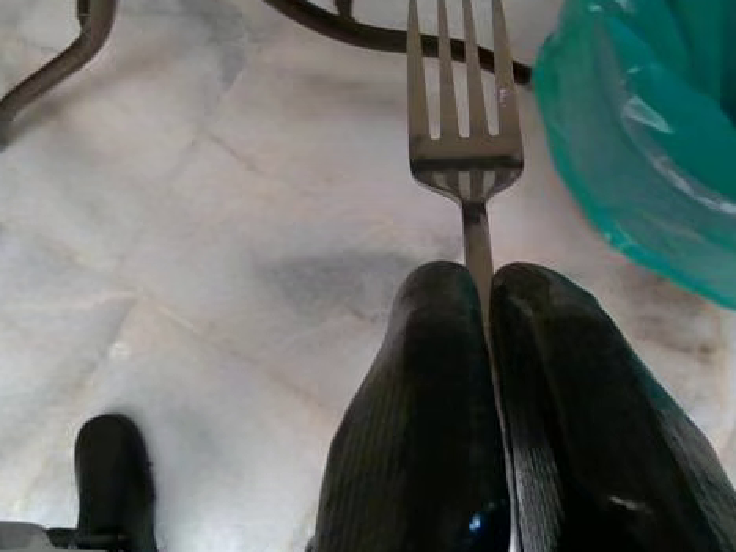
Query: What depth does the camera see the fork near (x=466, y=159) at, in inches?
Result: 5.0 in
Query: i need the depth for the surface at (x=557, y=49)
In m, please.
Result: 0.456 m
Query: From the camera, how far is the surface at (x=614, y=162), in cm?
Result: 42.1 cm
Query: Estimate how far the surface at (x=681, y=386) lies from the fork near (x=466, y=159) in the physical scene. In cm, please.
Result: 61.3 cm
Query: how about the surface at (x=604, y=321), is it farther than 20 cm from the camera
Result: no
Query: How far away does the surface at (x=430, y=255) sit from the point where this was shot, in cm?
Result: 66.8 cm
